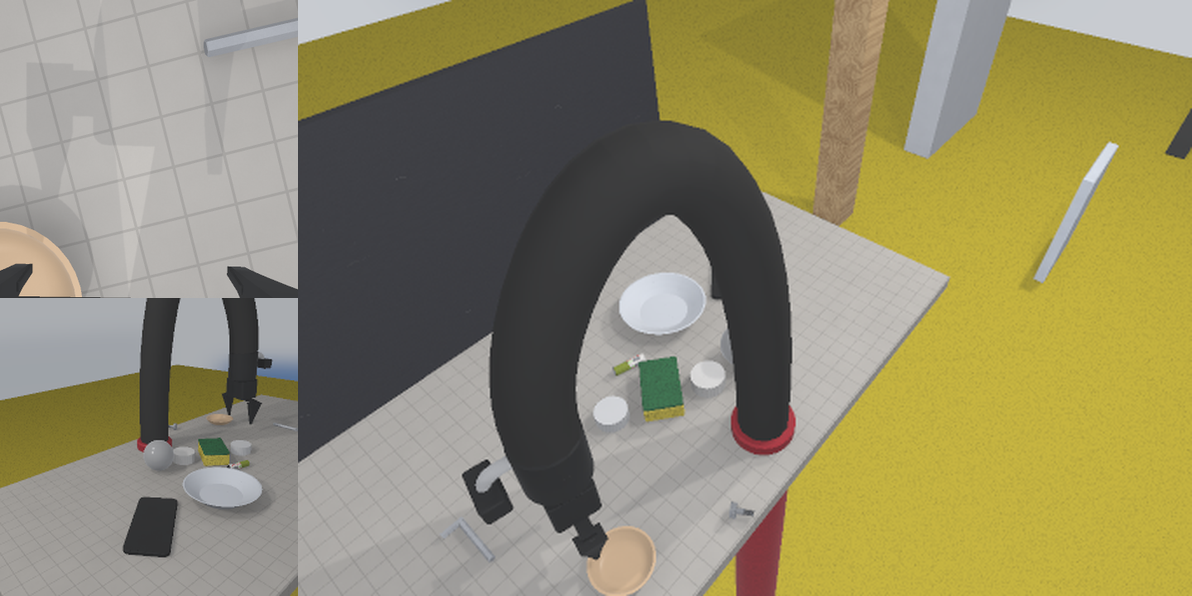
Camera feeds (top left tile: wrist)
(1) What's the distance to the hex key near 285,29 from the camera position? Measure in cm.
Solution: ~15.6 centimetres.
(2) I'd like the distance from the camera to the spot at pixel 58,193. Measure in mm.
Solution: ~164 millimetres.
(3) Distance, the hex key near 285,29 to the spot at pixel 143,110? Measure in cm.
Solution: ~7.6 centimetres.
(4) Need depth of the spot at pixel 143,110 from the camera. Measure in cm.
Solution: ~16.4 centimetres.
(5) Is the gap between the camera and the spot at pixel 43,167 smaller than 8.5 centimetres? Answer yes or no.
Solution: No.
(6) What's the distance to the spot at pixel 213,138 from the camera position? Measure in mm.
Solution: ~165 millimetres.
